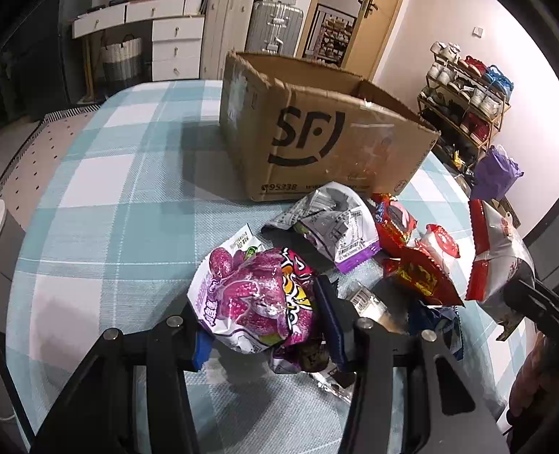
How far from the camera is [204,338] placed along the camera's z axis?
0.08 m

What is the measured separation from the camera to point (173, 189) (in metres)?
0.21

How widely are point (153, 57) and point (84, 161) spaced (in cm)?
178.7

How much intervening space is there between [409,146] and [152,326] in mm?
298

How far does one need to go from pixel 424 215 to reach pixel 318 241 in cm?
23.8

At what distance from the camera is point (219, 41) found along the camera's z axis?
1.23 meters

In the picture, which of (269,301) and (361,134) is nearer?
(269,301)

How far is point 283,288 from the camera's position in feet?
0.32

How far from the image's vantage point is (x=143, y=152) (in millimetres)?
238

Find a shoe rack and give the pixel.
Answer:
[465,99]

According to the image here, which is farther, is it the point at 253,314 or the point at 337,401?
the point at 337,401

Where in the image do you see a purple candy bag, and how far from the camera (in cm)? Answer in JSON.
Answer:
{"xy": [254, 299], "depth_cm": 8.6}

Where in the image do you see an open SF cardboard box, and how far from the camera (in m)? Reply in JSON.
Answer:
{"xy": [313, 139], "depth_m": 0.174}

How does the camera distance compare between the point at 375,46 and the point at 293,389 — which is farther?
the point at 375,46

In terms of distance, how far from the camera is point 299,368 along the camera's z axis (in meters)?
0.09

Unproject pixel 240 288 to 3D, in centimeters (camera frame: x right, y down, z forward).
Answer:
(-1.6, 2.6, 9.0)

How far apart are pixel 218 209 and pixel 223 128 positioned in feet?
0.46

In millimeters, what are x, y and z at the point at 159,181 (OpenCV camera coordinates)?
(-131, -50, 216)

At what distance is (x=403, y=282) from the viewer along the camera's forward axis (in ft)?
0.57

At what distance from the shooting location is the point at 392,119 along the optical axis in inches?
6.73
